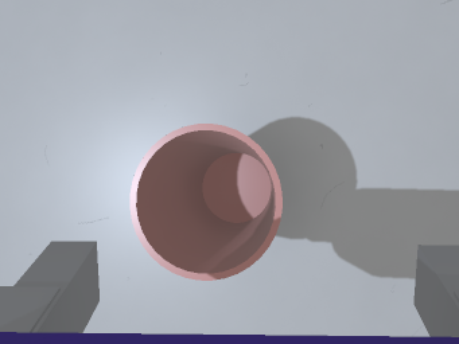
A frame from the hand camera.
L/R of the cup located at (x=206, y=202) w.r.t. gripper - left
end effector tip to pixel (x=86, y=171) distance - 208 mm
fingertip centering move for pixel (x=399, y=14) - 86 mm to the right, 73 mm up
